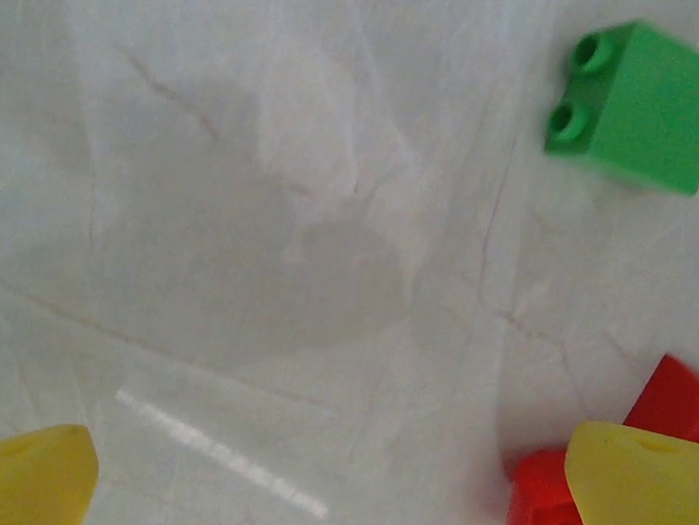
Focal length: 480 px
**Depth to the green brick at x=638, y=102, please. Tell me briefly.**
Somewhere near 116 millimeters.

**Say the depth of the surface at x=480, y=96. Tell me briefly.**
About 120 millimeters from the camera.

**From the camera, how far is the surface at x=273, y=384? Tell me briefly.**
I'd estimate 121 millimeters.

**Say the depth of the surface at x=203, y=63. Tell me briefly.**
The camera is 99 millimeters from the surface at x=203, y=63.

